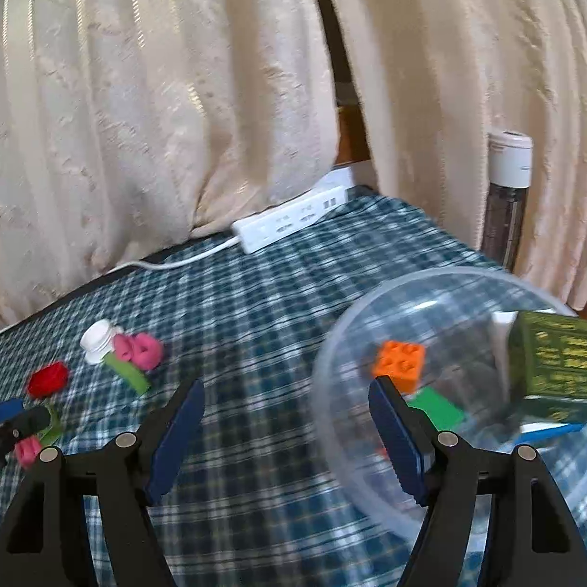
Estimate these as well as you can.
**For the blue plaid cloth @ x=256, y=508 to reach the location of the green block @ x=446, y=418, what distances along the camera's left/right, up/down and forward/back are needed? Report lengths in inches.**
right 4.4; up 2.6; back 0.5

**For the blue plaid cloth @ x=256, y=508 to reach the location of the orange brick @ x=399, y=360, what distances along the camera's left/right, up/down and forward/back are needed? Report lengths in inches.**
right 3.9; up 3.6; forward 1.6

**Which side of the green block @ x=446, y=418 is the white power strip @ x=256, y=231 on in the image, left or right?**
left

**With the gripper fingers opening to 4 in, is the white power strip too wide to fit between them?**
No

